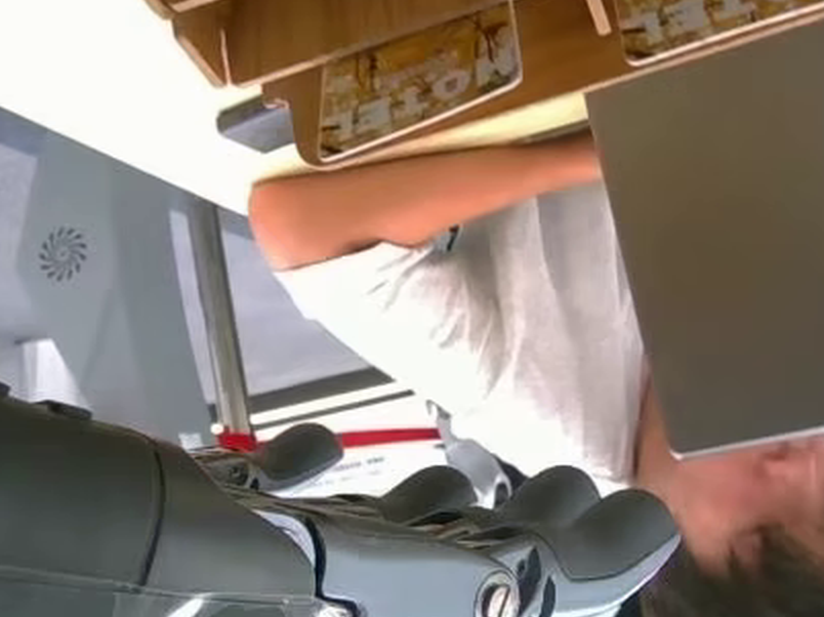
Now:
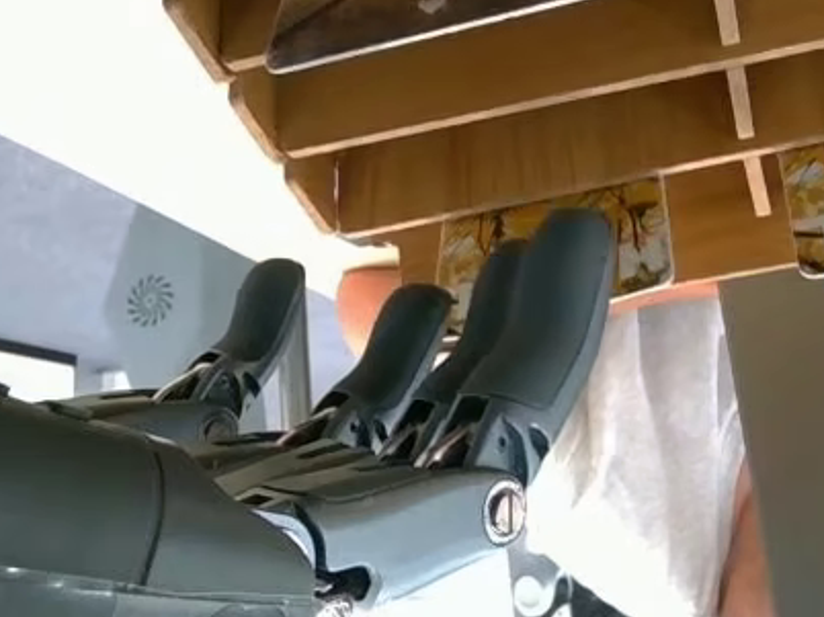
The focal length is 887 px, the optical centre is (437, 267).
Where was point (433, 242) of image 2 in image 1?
[316, 85]
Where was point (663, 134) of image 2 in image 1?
out of view
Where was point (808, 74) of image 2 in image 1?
out of view
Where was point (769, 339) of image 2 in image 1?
[642, 179]
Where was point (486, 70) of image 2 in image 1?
out of view
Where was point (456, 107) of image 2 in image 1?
out of view
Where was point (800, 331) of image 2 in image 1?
[668, 169]
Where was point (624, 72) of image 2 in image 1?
out of view
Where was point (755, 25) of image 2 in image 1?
out of view
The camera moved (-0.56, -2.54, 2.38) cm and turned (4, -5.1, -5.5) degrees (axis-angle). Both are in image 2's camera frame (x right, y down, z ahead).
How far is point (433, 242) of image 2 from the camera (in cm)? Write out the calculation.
In image 1: (316, 85)
Lens distortion: small
Corrected for the turn = (316, 85) rotated by (-4, 5.1, 5.5) degrees = (411, 143)
Shift in y = 143 - 242 = -99 px
Pixels from centre = 143 - 267 = -124 px
Depth = (focal length × move down - pixels from centre × move ahead) / shift = (887 × (-2.54) - (-124) × 2.38) / (-99) = (-2252.98 - (-295.12)) / (-99) = -1957.86 / (-99) = 19.8 cm
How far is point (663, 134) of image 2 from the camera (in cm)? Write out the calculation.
In image 1: out of view, so can't triangulate
Depth ≈ 17.7 cm
